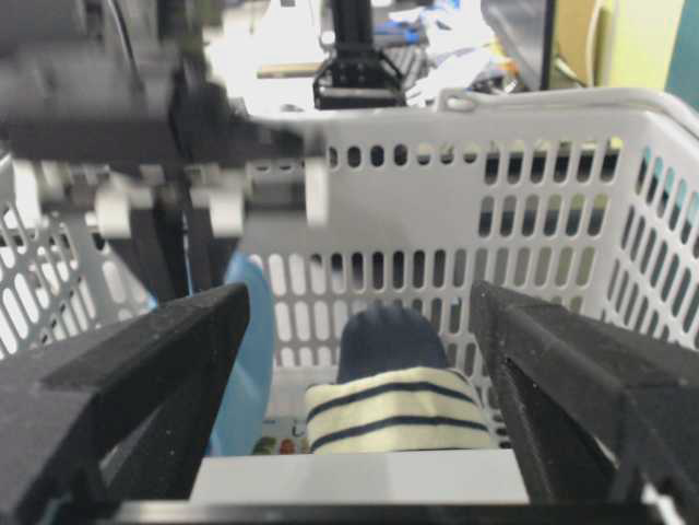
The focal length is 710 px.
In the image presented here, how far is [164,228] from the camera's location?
11.59 inches

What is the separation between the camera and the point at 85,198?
0.933 ft

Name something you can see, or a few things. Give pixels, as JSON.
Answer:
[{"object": "cloth", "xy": [246, 362]}]

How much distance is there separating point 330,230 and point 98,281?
6.48 inches

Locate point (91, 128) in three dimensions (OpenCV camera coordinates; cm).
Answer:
(-8.9, -5.0, 24.8)

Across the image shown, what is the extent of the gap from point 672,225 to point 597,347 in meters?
0.329

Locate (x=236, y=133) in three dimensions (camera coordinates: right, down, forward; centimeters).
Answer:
(-4.2, -5.3, 27.2)

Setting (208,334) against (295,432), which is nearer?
(208,334)

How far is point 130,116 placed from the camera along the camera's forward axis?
24.6cm

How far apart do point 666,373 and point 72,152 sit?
22.2cm

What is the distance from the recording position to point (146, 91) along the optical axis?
0.250 m

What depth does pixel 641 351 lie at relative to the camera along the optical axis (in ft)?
0.328

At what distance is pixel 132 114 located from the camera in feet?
0.808

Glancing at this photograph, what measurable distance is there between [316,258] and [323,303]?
33 millimetres

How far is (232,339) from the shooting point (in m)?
0.151

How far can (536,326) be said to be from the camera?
0.386 feet

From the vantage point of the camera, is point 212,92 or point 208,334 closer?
point 208,334

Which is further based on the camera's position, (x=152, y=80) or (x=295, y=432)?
(x=295, y=432)
